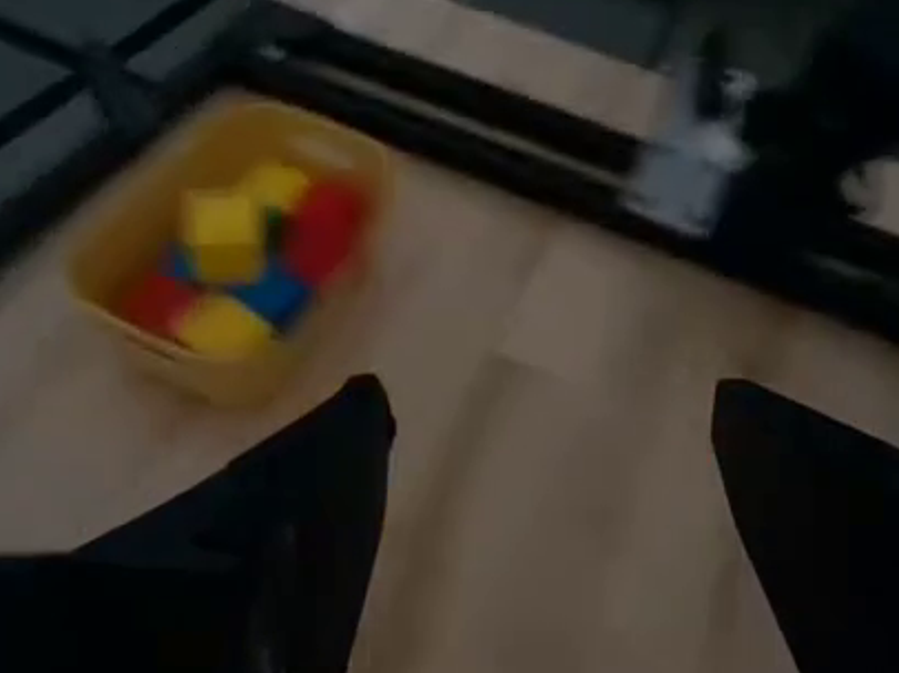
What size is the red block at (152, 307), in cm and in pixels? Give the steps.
Actual span ≈ 2.6 cm
Endpoints: (138, 327), (172, 280)
Span in pixels = √((172 - 138)² + (327 - 280)²) = 58 px
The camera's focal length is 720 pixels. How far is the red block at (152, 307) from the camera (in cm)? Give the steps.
Distance = focal length × actual span / span in pixels = 720 × 2.6 / 58 = 32.3 cm
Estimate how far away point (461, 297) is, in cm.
39.4
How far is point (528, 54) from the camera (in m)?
0.542
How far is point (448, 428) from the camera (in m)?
0.344
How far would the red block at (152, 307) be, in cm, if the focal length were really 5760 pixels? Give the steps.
Distance = focal length × actual span / span in pixels = 5760 × 2.6 / 58 = 258.2 cm
